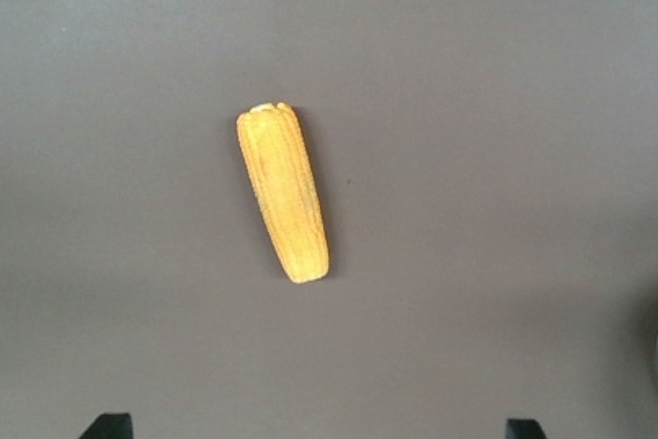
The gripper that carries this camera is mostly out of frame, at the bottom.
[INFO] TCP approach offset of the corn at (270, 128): 14 in
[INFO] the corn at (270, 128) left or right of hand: left
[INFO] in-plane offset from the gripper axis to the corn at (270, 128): 3 in to the left and 3 in up
